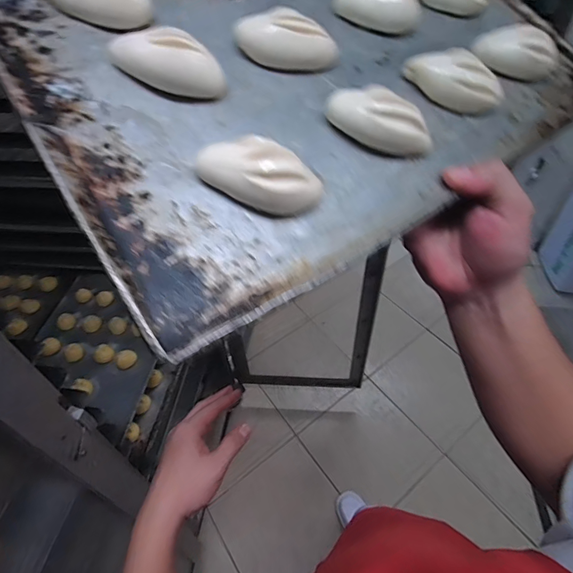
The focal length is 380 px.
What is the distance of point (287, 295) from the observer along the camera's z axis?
0.208 metres

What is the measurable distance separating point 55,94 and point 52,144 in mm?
45

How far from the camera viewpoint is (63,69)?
9.25 inches

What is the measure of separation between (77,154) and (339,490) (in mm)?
1481

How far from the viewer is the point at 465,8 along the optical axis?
0.326 m

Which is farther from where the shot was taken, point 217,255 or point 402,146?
point 402,146

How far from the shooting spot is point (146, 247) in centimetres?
20.6

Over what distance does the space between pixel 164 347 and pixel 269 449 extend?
57.08 inches

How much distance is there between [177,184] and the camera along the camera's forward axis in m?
0.226

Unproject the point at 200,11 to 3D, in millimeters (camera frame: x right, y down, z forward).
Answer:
(-69, -220, 282)

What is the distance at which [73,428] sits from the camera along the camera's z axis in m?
0.550

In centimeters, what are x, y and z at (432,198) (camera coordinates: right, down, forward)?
(9.9, -6.1, 25.0)

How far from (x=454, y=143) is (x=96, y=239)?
0.253 meters

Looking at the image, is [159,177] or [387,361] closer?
[159,177]

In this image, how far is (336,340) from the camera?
1751mm

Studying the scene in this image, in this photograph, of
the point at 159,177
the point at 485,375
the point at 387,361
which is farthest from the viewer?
the point at 387,361

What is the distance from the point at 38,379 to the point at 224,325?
0.424 m

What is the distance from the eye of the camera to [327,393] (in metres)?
1.676

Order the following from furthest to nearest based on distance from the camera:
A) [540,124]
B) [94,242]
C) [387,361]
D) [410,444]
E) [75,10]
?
[387,361] > [410,444] > [540,124] > [75,10] > [94,242]

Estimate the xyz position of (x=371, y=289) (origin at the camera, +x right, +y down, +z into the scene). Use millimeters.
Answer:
(251, 5, 1111)

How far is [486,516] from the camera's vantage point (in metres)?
1.314

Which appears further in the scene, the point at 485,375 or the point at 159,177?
the point at 485,375

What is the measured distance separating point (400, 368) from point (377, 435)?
0.301m
